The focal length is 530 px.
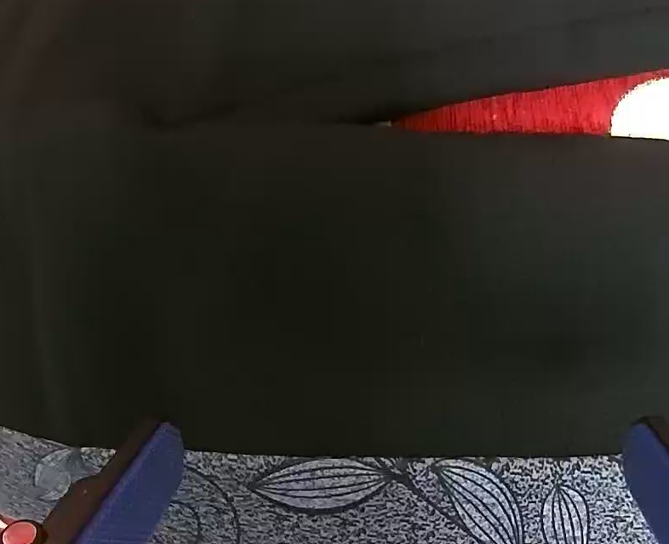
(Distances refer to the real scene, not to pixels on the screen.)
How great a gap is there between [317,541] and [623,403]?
124mm

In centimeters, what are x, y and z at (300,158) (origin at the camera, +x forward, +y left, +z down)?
(17.2, 1.2, -3.8)

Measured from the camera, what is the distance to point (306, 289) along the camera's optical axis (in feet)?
0.55

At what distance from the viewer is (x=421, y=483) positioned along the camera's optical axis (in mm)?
170

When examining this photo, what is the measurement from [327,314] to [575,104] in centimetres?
12.1

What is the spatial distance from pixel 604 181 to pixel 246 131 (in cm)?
12.4

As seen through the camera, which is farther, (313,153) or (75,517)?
(313,153)

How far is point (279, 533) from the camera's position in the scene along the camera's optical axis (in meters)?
0.19

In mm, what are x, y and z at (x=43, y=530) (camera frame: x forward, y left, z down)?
(72, 51, 43)

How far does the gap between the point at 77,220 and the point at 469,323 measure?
0.499 ft

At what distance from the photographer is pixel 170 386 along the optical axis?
0.18 m

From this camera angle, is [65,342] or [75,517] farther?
[65,342]

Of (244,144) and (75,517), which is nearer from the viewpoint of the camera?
(75,517)

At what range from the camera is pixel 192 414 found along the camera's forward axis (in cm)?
18.1

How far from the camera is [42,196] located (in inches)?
7.72

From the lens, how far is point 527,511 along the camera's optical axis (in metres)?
0.16

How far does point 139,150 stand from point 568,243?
0.519ft

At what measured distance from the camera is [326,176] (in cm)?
17.0

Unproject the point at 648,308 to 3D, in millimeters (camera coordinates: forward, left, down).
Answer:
(152, -104, 12)

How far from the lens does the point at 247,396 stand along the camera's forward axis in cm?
17.6

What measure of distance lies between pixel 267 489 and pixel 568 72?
0.635ft
